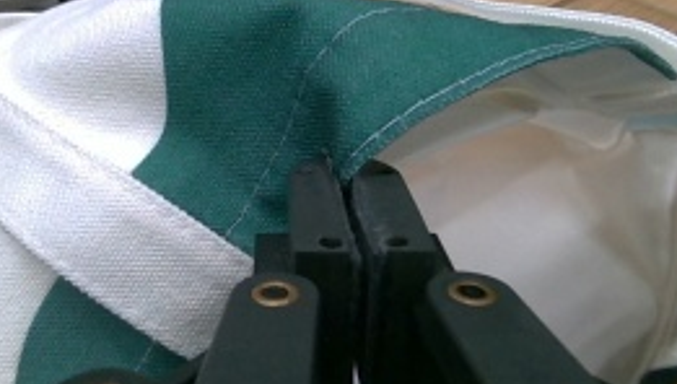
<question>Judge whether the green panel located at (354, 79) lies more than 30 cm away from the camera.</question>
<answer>nope</answer>
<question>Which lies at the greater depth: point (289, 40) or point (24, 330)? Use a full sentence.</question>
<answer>Ranking point (289, 40) and point (24, 330) by depth, the farther comes out as point (289, 40).</answer>
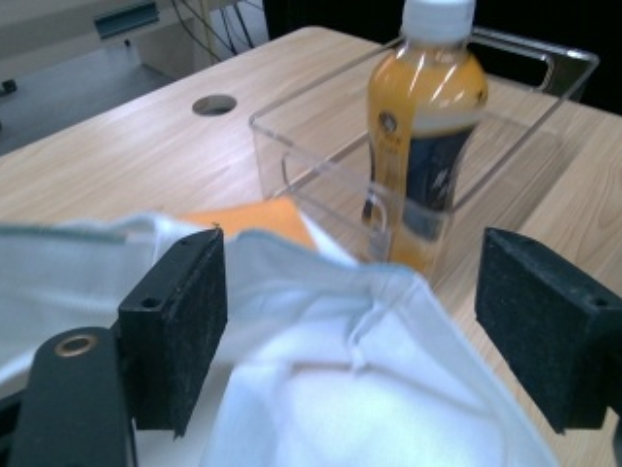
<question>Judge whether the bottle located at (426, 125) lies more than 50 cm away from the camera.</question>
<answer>nope</answer>
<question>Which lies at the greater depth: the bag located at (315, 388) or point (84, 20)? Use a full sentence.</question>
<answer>Ranking the bag located at (315, 388) and point (84, 20) by depth, the farther comes out as point (84, 20).</answer>
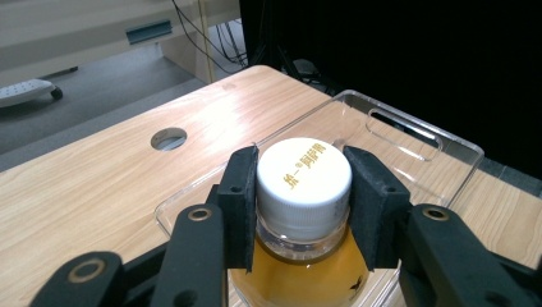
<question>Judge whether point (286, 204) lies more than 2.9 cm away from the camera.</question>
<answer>yep</answer>
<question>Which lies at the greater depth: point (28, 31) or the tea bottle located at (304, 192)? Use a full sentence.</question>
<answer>Ranking point (28, 31) and the tea bottle located at (304, 192) by depth, the farther comes out as point (28, 31).</answer>
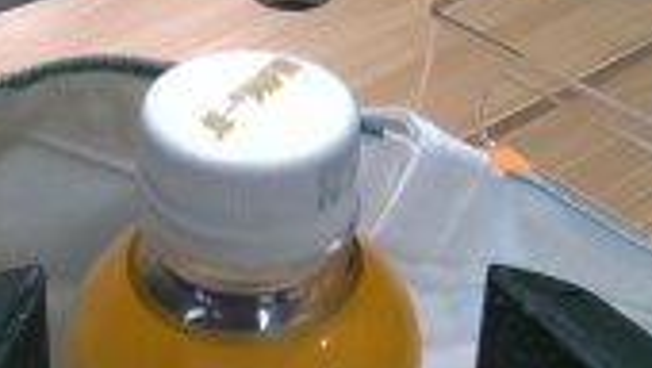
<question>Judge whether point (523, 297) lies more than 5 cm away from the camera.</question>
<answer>yep</answer>
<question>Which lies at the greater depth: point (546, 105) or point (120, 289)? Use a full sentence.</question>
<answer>Ranking point (546, 105) and point (120, 289) by depth, the farther comes out as point (546, 105).</answer>
